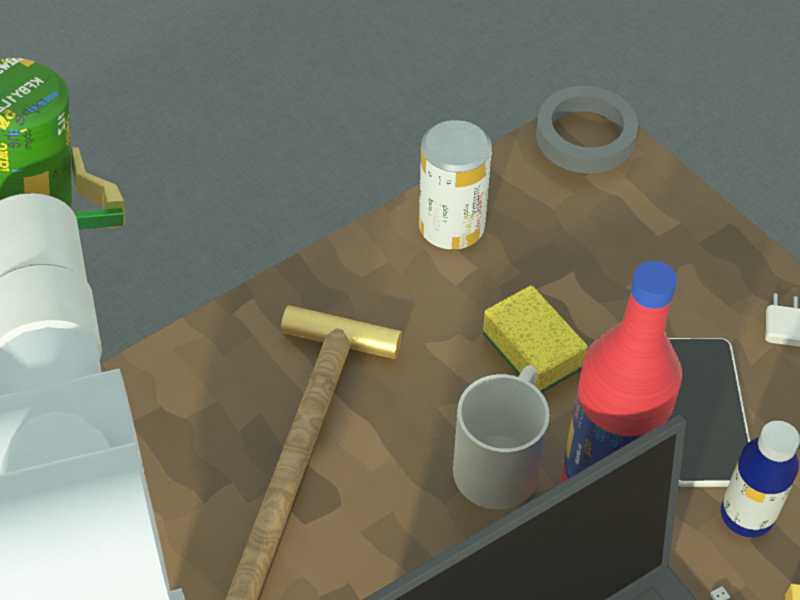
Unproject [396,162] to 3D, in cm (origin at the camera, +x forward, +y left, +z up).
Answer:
(236.3, 0.6, 23.3)

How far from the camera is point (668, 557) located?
1158 mm

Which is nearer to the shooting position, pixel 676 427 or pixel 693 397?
pixel 676 427

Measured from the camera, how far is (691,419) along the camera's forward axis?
4.128 feet

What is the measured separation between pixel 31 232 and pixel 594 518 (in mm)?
459

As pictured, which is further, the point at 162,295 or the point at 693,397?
the point at 162,295

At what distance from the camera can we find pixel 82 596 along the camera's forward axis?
61.1 centimetres

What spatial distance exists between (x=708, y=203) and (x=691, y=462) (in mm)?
315

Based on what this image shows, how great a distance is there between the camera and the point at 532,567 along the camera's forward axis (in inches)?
40.73

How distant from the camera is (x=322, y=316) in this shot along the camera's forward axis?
4.271 feet

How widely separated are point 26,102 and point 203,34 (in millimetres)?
1678

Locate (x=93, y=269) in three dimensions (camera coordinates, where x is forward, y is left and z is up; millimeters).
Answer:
(2219, 487, 48)

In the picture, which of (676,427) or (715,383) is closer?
(676,427)

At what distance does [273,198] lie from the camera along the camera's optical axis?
2.31 m

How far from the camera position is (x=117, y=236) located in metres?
2.26

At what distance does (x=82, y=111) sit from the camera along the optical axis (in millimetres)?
2429

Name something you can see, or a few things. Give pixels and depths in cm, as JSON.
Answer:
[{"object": "bottle", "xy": [761, 480], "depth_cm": 112.7}, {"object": "hammer", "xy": [304, 431], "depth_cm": 122.7}]

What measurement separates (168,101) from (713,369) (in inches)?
55.47
